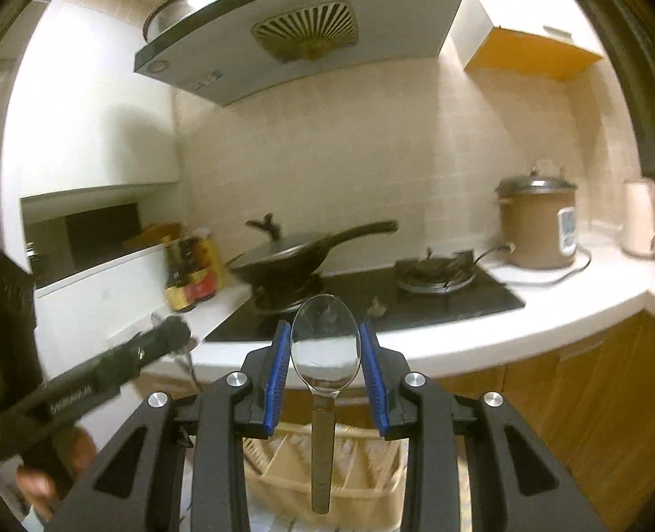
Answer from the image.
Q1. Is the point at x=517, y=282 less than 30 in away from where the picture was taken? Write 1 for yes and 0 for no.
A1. 1

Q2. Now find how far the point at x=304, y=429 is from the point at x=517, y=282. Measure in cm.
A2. Just about 56.7 cm.

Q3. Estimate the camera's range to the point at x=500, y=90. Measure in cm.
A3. Approximately 68.1 cm.

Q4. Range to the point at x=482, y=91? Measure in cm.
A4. 70.2 cm from the camera.

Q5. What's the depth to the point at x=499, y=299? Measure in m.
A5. Maybe 0.467 m.

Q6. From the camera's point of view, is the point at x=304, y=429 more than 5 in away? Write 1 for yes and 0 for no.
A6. 1

